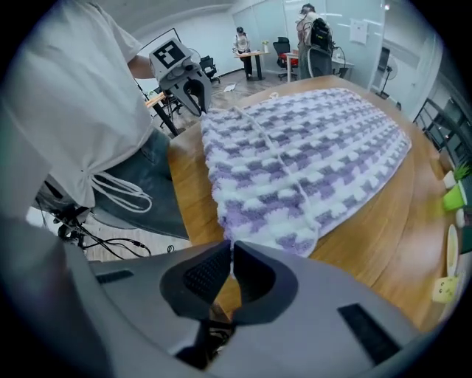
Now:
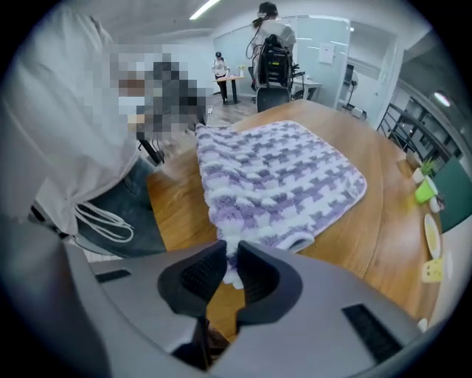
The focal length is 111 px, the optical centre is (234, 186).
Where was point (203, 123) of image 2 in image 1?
moved
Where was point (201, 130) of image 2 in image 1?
moved
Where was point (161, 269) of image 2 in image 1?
on the gripper
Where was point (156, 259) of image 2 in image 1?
on the gripper
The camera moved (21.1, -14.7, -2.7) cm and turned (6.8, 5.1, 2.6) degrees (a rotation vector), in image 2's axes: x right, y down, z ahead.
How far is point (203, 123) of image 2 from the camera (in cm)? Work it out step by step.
Same point in image 1: it moved, so can't triangulate
Estimated depth ≈ 28.0 cm
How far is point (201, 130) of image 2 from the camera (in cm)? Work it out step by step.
Same point in image 1: it moved, so can't triangulate
Estimated depth ≈ 25.2 cm
